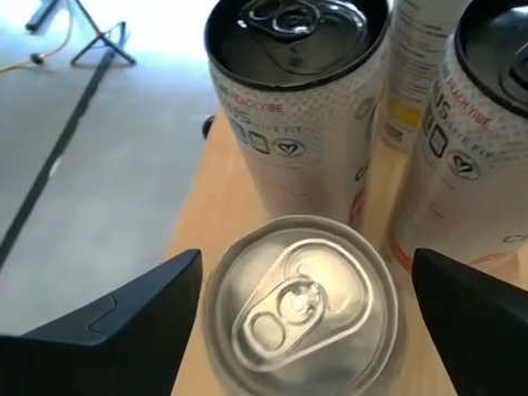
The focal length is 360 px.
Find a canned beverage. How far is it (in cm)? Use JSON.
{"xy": [295, 48], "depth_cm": 10.0}
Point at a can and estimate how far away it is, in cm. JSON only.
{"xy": [515, 153], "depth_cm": 8.8}
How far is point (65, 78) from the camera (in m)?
1.854
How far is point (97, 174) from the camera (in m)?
1.503
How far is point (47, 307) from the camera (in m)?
1.246
